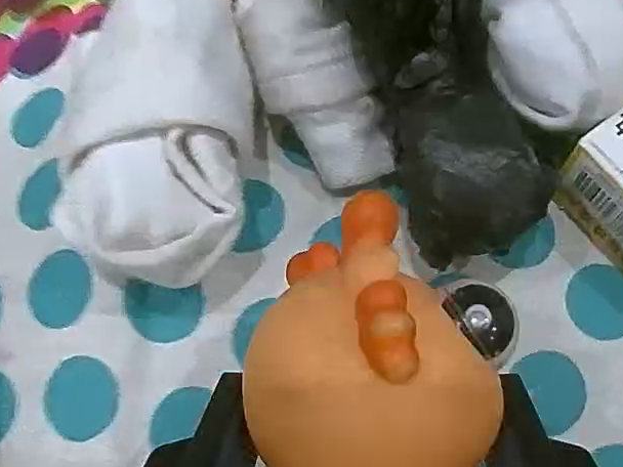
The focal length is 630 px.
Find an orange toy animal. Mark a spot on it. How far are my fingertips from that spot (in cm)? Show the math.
Where the fingertips would meet: pixel (370, 394), depth: about 13.1 cm
Orange toy animal: pixel (371, 405), depth: about 8.9 cm
Forward = object depth - fingertip depth = 8.9 - 13.1 = -4.2 cm
Right of the fingertips: about 0.0 cm
Down from the fingertips: about -0.9 cm
Distance = sqrt(forward^2 + right^2 + down^2) = sqrt((-4.2)^2 + 0.0^2 + (-0.9)^2) = 4.3 cm
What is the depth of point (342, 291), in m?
0.096
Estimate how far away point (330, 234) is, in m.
0.186
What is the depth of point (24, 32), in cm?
21.7
